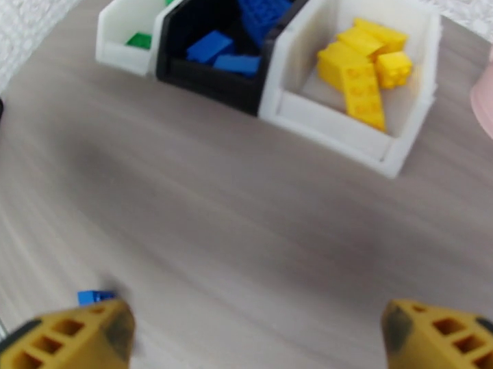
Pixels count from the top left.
Query: closer to the fingertips — the white bin at pixel (298, 103) or the small green lego at pixel (140, 39)?
[1] the white bin [2] the small green lego
Result: [1]
Query: Pretend the robot grabs the white bin at pixel (298, 103) and brings it to the blue brick at pixel (215, 44). Does the gripper carry it left or right in the frame?
[1] right [2] left
Result: [2]
Query: to avoid bumping into the black bin at pixel (211, 9), should the gripper go left or right?
[1] left [2] right
Result: [2]
Query: Assess: does a 0.6 m forward motion of the gripper take the fingertips past the black bin at pixel (211, 9)?
[1] No [2] Yes
Result: [2]
